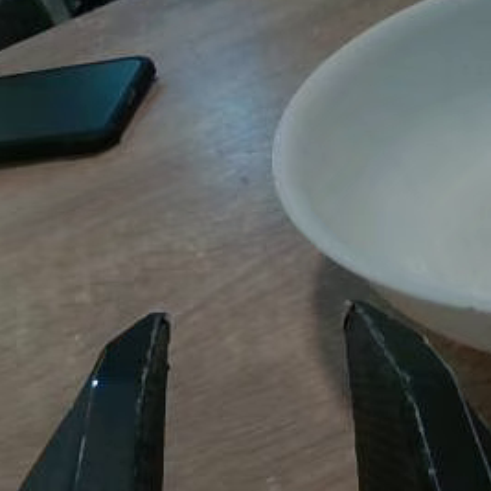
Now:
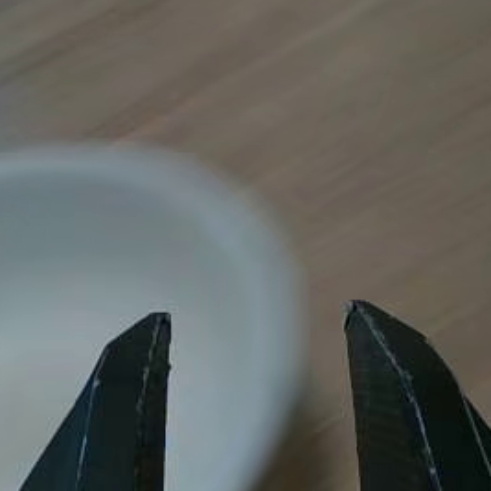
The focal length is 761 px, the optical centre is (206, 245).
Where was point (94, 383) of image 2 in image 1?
on the gripper
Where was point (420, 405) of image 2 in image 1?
on the gripper
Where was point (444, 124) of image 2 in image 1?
out of view
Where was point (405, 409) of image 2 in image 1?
on the gripper
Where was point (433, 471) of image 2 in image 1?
on the gripper
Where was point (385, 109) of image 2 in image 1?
out of view
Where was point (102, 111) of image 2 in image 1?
out of view
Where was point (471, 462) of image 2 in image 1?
on the gripper
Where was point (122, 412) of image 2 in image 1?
on the gripper
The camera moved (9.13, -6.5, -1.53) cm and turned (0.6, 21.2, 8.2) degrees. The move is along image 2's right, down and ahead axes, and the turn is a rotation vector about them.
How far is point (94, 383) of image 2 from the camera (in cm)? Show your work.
Same point in image 1: it moves with the camera, so can't triangulate
Depth ≈ 8.7 cm
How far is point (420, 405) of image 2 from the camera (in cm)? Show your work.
Same point in image 1: it moves with the camera, so can't triangulate
Depth ≈ 8.1 cm
